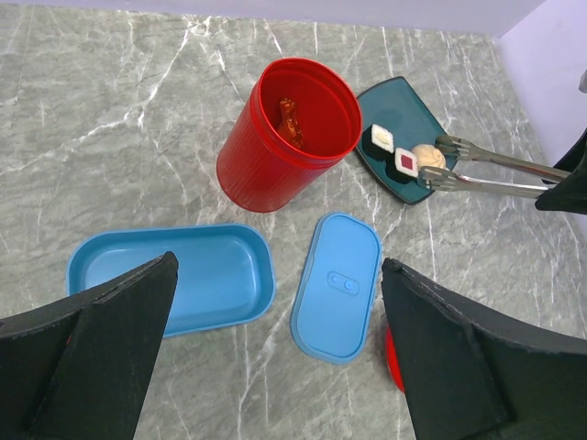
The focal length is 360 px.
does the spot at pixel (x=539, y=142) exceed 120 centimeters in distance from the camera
No
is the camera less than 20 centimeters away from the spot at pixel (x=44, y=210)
No
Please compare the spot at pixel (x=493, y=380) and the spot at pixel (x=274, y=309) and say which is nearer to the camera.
The spot at pixel (x=493, y=380)
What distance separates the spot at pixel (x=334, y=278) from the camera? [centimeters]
Approx. 45 centimeters
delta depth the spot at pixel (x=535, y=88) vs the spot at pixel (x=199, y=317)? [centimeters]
Approx. 42 centimeters
